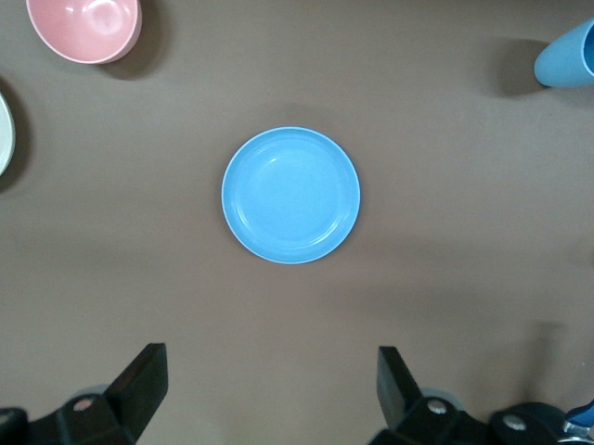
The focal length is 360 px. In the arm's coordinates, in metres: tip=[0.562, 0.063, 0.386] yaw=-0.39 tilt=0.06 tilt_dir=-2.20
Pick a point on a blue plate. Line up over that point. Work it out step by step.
Blue plate: pixel (291, 192)
Where the gripper would land: (293, 220)
Gap right in the image ≈ -0.001 m
Gap up in the image ≈ 0.042 m
Image right, in the arm's axes = (cos(yaw), sin(yaw)) = (cos(-0.39), sin(-0.39)) = (0.925, -0.380)
Image up, in the arm's axes = (-sin(yaw), cos(yaw)) = (0.380, 0.925)
Move = gap right × image right + gap up × image up = -0.001 × (0.925, -0.380) + 0.042 × (0.380, 0.925) = (0.015, 0.039) m
New position = tip + move = (0.562, 0.063) + (0.015, 0.039) = (0.577, 0.102) m
Distance to move = √(0.015² + 0.039²) = 0.042 m
Already lined up (within 0.02 m)? 0.042 ≥ 0.02, so no
